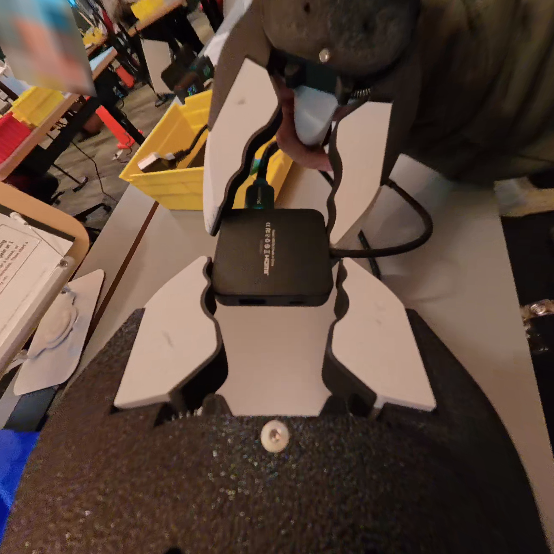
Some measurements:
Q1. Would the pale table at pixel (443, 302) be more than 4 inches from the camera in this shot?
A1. yes

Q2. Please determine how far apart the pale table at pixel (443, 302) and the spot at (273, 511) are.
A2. approximately 9.8 inches

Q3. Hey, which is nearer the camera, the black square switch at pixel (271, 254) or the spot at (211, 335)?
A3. the spot at (211, 335)

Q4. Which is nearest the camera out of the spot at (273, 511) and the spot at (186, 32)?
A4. the spot at (273, 511)

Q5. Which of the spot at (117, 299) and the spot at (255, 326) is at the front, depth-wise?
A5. the spot at (255, 326)

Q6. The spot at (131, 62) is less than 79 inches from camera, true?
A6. no

